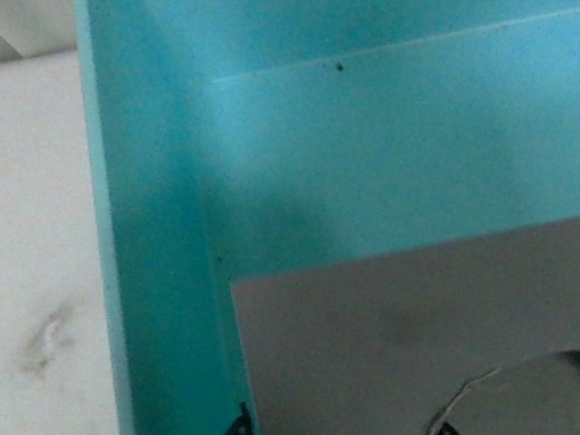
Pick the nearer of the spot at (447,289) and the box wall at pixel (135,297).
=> the spot at (447,289)
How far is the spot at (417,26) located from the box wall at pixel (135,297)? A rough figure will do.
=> 175mm
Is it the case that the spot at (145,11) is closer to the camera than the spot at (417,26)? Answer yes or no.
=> yes
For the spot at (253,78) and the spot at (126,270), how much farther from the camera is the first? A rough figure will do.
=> 123mm
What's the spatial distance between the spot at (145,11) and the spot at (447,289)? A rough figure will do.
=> 157mm
